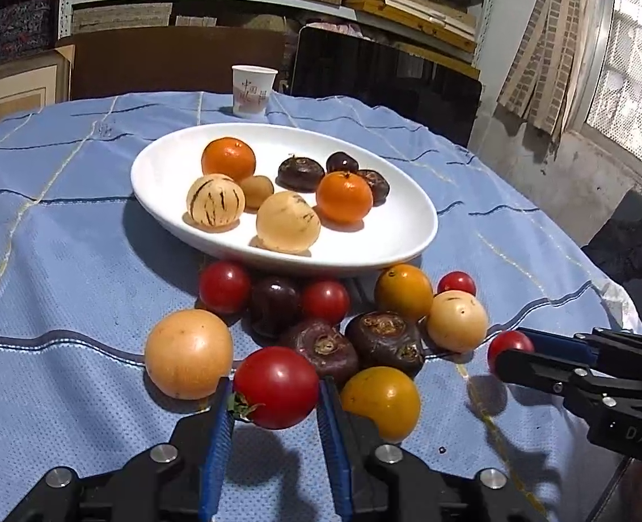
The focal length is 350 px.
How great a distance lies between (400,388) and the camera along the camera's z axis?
14.0 centimetres

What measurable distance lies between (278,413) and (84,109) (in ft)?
2.03

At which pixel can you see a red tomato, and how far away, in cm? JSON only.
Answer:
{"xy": [277, 387], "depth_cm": 10.3}

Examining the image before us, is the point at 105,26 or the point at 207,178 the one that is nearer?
the point at 207,178

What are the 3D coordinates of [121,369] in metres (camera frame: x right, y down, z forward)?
(-0.094, 0.050, 0.140)

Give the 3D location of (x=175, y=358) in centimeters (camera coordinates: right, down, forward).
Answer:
(-6.1, 4.0, 13.3)

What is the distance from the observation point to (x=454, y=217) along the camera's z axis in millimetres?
361

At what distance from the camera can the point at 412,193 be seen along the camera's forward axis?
1.068 feet

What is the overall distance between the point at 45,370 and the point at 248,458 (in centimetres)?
11.2

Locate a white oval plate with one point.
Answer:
(399,247)

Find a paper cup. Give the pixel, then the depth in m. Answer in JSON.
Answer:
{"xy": [253, 91], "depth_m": 0.493}

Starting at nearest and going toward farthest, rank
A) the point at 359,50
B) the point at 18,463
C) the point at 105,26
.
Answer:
the point at 18,463 < the point at 105,26 < the point at 359,50

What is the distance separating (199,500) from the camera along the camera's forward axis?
0.187ft

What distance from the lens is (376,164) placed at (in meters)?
0.36

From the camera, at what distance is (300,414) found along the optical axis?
0.11m

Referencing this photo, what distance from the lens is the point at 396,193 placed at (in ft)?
1.11

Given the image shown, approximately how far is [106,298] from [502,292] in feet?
1.01

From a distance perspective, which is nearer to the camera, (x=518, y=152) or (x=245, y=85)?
(x=245, y=85)

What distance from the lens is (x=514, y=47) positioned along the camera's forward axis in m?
1.34

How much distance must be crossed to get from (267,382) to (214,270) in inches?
3.73
